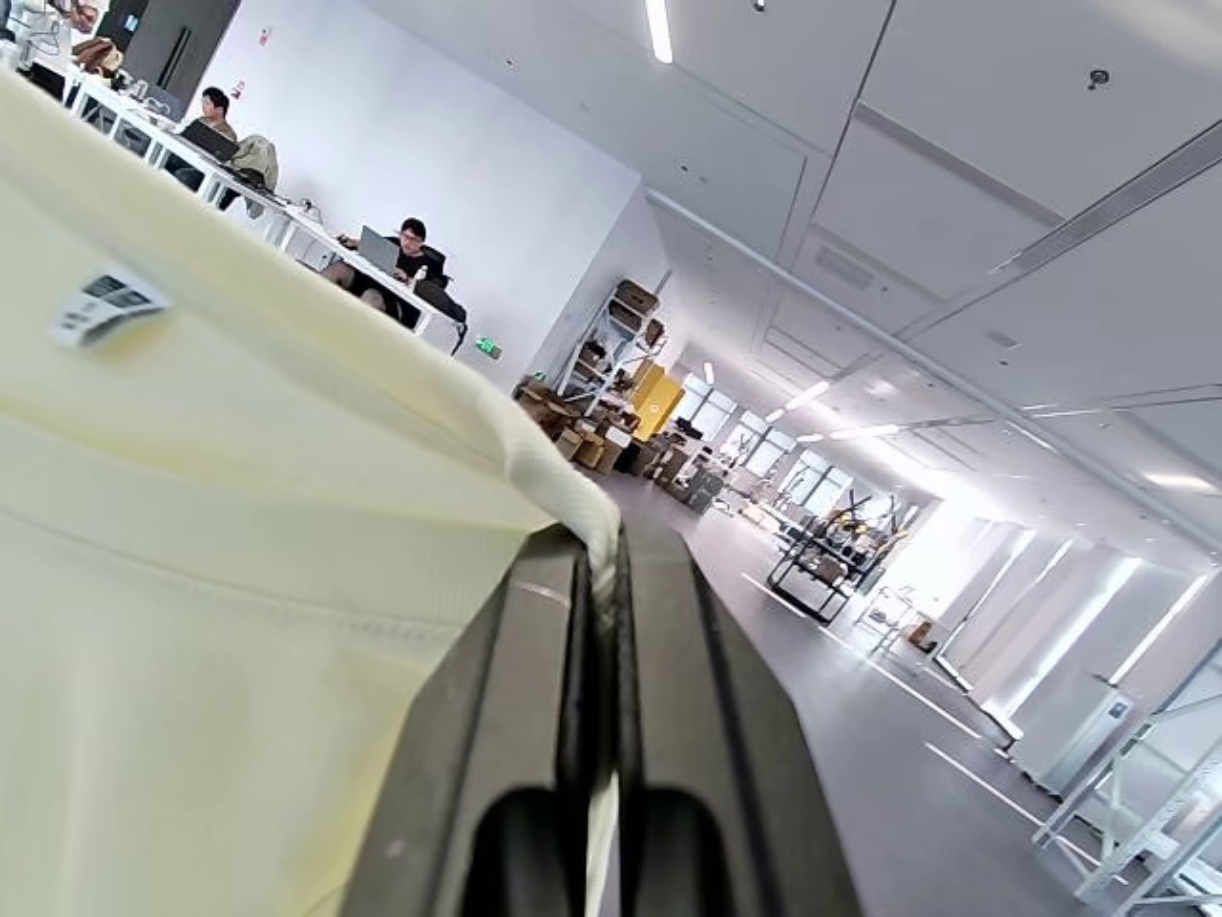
width across the small label at <111, 300>: 1.2 cm
